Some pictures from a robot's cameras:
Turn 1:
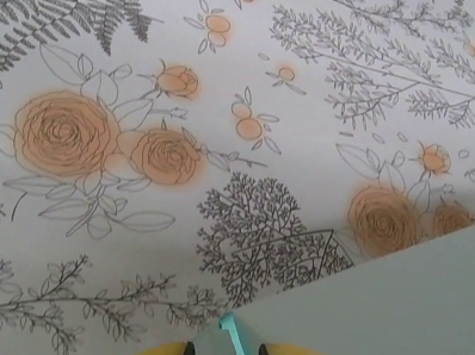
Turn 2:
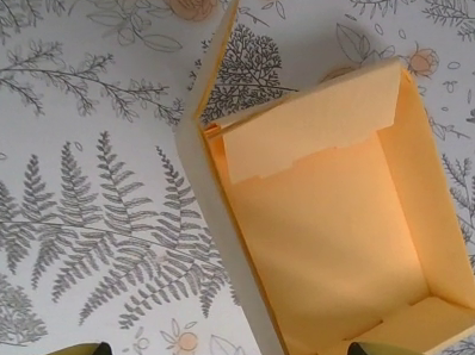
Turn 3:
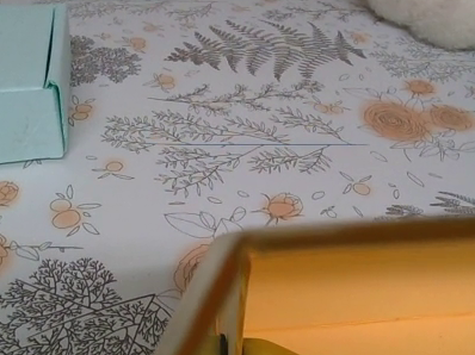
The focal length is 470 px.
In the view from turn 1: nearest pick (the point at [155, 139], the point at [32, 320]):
point at [32, 320]
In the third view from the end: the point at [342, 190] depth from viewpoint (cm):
21.9
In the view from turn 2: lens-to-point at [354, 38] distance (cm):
27.7
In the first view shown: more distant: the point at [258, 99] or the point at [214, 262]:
point at [258, 99]
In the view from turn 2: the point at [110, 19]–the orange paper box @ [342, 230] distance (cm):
17.4
